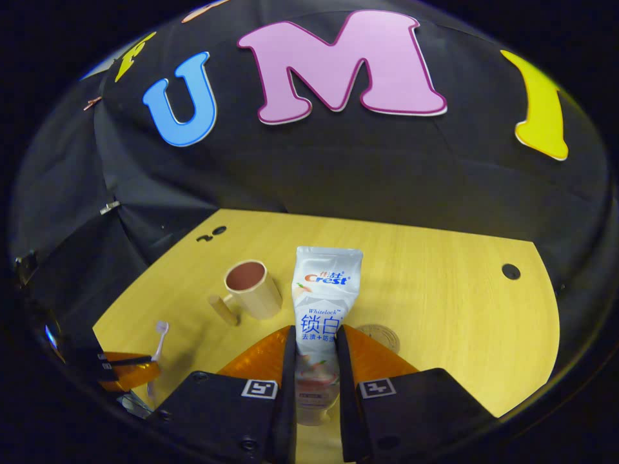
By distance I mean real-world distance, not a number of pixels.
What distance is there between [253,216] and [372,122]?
549 mm

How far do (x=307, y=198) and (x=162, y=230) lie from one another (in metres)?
0.751

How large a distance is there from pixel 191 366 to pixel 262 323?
0.182m

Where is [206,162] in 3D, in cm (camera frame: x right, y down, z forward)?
(-32.3, -24.9, 55.9)

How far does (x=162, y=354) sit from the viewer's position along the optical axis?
27.7 cm

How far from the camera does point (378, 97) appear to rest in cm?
28.0

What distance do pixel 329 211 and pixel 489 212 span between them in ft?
1.429

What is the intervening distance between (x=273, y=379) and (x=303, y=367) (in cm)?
3.6

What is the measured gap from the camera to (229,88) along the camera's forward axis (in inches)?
13.16

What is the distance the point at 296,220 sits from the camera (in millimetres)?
661

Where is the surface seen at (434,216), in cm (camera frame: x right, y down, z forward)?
(31.0, -4.7, 44.8)

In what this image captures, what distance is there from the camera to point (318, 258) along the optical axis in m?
0.140

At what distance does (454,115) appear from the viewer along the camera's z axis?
0.245 m

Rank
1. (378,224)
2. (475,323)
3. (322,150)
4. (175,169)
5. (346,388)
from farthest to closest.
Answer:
(175,169), (378,224), (322,150), (475,323), (346,388)

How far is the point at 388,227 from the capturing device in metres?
0.539

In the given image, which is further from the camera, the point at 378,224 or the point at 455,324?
the point at 378,224

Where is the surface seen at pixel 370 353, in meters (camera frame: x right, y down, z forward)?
(0.034, 0.076, 0.094)

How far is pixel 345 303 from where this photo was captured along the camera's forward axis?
12.4 cm

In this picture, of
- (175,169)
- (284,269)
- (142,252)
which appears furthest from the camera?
(142,252)

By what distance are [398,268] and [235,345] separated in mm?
370

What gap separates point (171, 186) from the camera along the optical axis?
0.741 metres

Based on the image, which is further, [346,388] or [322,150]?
[322,150]
